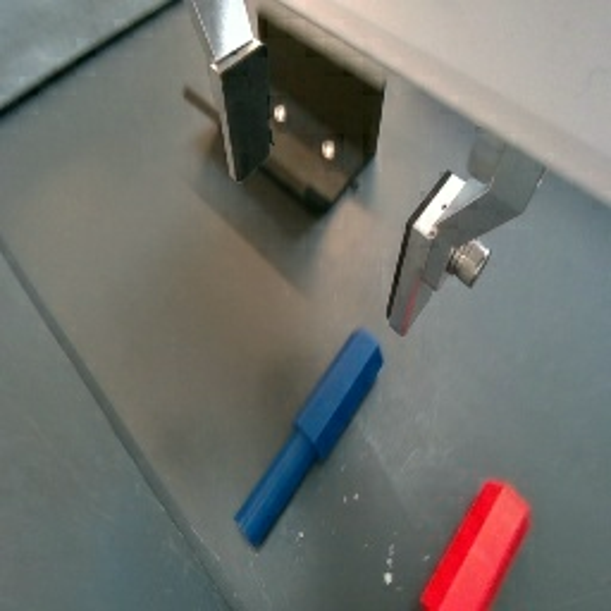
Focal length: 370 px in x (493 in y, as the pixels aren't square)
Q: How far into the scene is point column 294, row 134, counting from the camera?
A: 30 centimetres
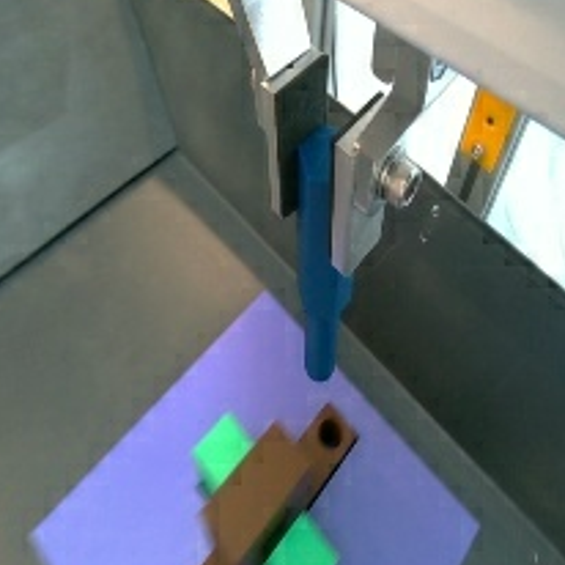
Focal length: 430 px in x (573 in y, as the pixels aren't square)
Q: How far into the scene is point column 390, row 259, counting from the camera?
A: 38 centimetres
